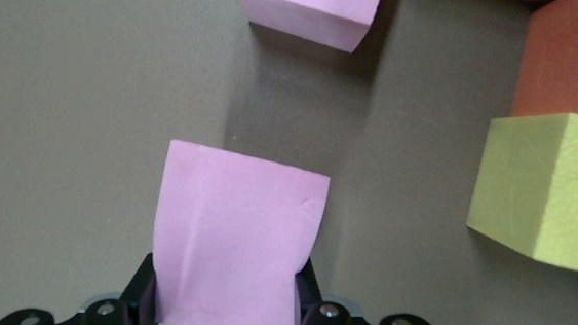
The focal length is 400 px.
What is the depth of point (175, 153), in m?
0.15
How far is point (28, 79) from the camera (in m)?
0.25
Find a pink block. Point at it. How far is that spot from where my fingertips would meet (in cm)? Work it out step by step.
Where the fingertips would meet: at (227, 287), depth ≈ 16.4 cm
Pink block: at (239, 217), depth ≈ 14.2 cm
Forward = object depth - fingertip depth = 14.2 - 16.4 = -2.2 cm
Right of the fingertips ≈ 0.6 cm
Down from the fingertips ≈ -3.4 cm
Straight-line distance = sqrt(forward^2 + right^2 + down^2) = sqrt((-2.2)^2 + 0.6^2 + (-3.4)^2) = 4.1 cm
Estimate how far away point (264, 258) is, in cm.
14.1
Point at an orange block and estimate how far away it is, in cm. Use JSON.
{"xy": [547, 88], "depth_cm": 18.1}
